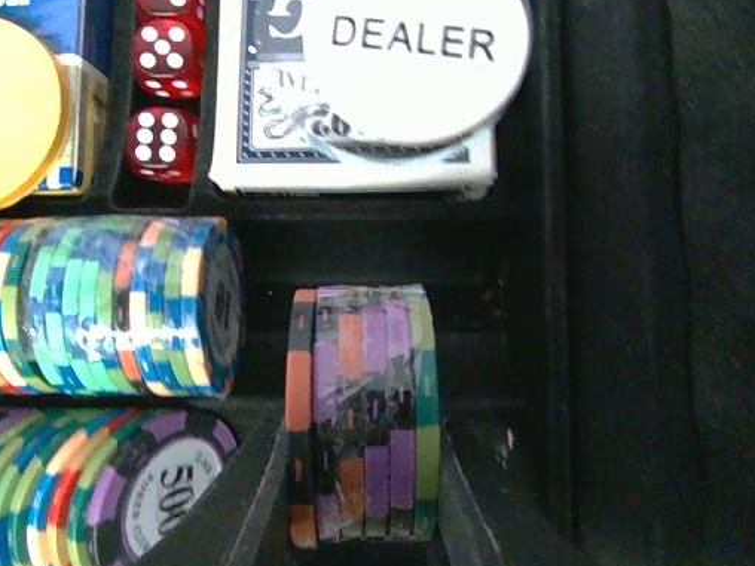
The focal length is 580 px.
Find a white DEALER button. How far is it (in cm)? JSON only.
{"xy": [416, 31], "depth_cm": 12.2}
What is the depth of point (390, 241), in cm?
15.0
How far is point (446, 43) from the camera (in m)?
0.12
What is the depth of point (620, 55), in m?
0.12
